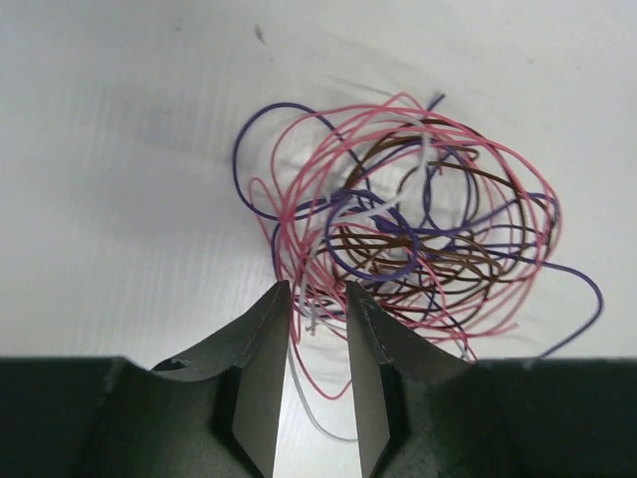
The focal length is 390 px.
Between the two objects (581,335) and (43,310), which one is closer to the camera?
(43,310)

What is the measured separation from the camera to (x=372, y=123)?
18.6cm

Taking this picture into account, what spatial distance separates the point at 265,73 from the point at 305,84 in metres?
0.018

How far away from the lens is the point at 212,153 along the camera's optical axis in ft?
0.570

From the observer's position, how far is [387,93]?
0.184m

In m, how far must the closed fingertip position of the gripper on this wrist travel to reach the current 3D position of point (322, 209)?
0.053

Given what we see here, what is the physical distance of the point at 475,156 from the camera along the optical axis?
0.202m

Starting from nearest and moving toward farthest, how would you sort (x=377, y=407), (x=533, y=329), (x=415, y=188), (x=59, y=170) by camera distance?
(x=377, y=407) → (x=59, y=170) → (x=415, y=188) → (x=533, y=329)

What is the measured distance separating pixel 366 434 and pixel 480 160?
0.546 ft

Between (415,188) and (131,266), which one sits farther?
(415,188)

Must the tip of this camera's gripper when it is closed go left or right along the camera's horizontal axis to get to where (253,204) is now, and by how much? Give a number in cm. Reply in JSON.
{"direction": "left", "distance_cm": 3.0}

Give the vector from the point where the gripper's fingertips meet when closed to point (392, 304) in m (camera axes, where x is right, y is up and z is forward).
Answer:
(0.040, -0.015, 0.062)

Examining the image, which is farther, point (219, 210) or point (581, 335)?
point (581, 335)

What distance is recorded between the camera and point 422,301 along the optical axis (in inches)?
8.61

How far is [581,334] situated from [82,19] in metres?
0.323

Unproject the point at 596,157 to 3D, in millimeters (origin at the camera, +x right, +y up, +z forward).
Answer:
(158, 50, 221)

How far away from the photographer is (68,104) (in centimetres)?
15.6

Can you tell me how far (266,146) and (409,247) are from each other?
0.086m

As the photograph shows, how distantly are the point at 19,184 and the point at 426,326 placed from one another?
0.674 feet

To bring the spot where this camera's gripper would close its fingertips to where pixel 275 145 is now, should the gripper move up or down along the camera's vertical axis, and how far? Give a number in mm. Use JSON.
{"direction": "up", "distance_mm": 62}

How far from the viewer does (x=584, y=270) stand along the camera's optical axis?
9.56 inches

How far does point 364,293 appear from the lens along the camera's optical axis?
127 millimetres

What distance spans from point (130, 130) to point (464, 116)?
15.7cm

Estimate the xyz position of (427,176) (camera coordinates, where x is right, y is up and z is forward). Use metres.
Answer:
(0.055, 0.035, 0.200)

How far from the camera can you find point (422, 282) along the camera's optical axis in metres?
0.213

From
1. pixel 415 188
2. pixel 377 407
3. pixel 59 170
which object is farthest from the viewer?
pixel 415 188

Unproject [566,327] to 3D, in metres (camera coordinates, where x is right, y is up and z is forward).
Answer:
(0.161, -0.054, 0.253)
